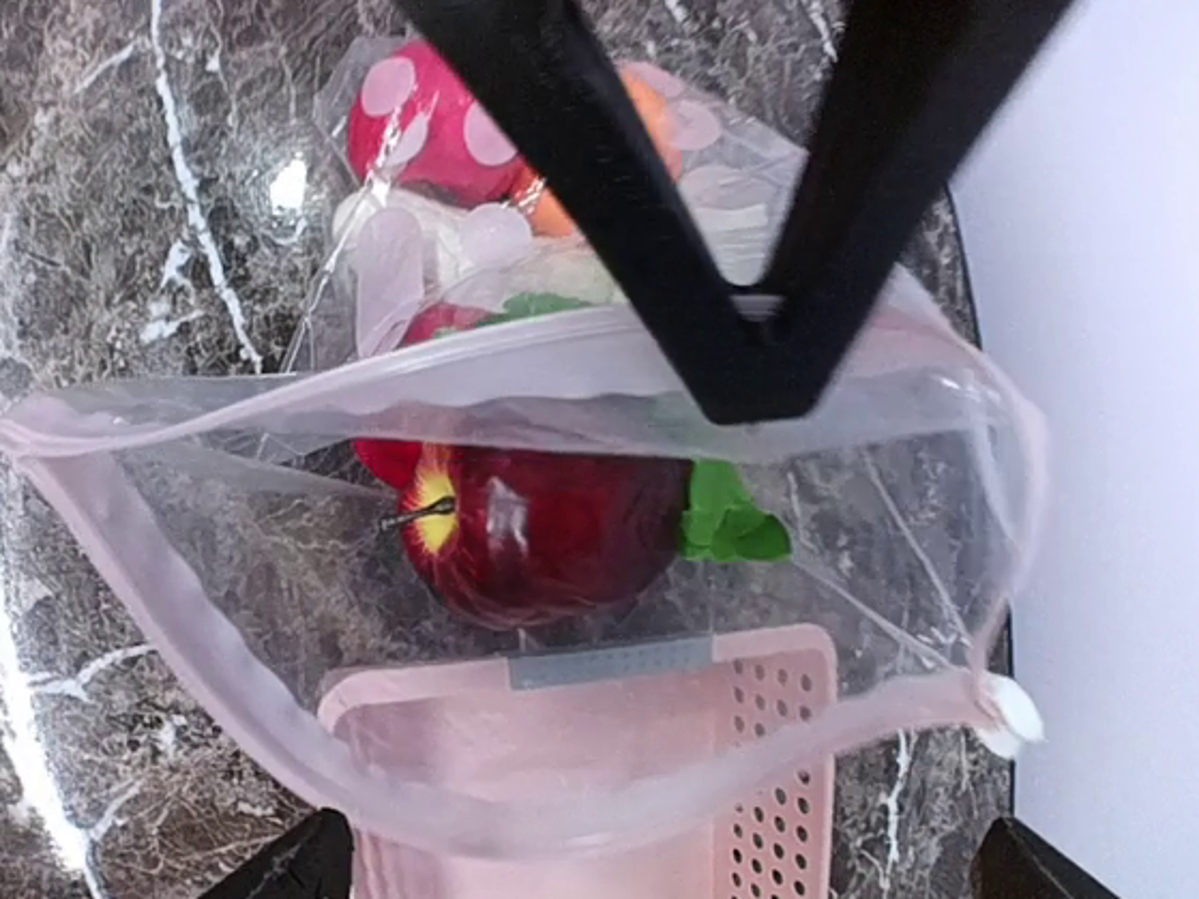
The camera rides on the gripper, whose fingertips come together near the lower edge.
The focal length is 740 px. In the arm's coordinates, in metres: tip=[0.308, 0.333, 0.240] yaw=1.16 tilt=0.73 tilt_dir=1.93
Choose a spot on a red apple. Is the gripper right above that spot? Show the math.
Red apple: pixel (535, 539)
Spot straight below the gripper: (414, 678)
Offset right in the image ≈ 0.023 m
Offset up in the image ≈ 0.044 m
Image right, in the arm's axes = (cos(yaw), sin(yaw)) = (cos(1.16), sin(1.16)) = (0.399, 0.917)
Image up, in the arm's axes = (-sin(yaw), cos(yaw)) = (-0.917, 0.399)
Move = offset right * image right + offset up * image up = 0.023 * (0.399, 0.917) + 0.044 * (-0.917, 0.399) = (-0.031, 0.039) m
New position = tip + move = (0.308, 0.333) + (-0.031, 0.039) = (0.277, 0.372) m
Length of the move = sqrt((-0.031)^2 + 0.039^2) = 0.050 m
Lined up (within 0.02 m)? 0.050 >= 0.02, so no
